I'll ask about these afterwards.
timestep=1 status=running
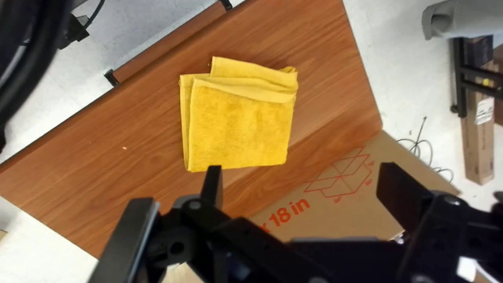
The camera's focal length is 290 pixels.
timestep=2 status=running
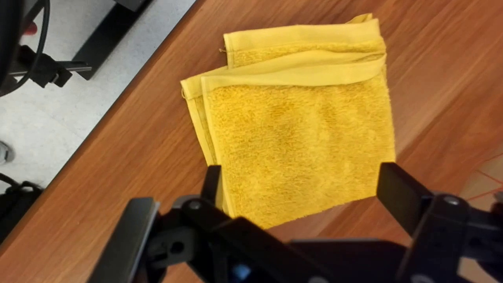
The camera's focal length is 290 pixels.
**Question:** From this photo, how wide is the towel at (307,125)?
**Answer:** ~7.2 inches

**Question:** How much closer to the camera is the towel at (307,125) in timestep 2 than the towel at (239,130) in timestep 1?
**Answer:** 8.1 inches

